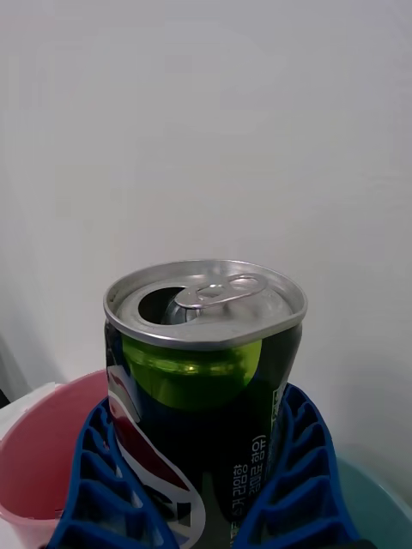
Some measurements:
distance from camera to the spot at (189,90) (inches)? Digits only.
8.1
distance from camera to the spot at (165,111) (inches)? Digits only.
8.9
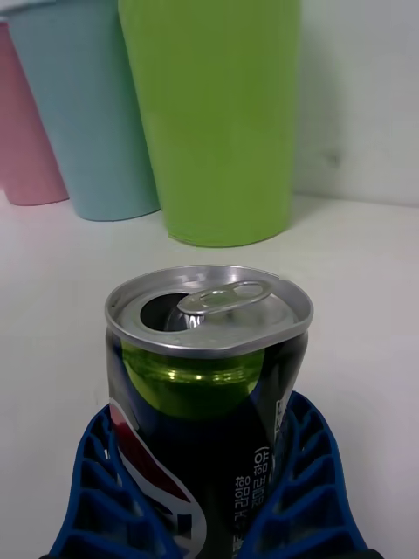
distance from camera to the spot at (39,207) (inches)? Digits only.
20.1
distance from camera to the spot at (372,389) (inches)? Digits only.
7.6
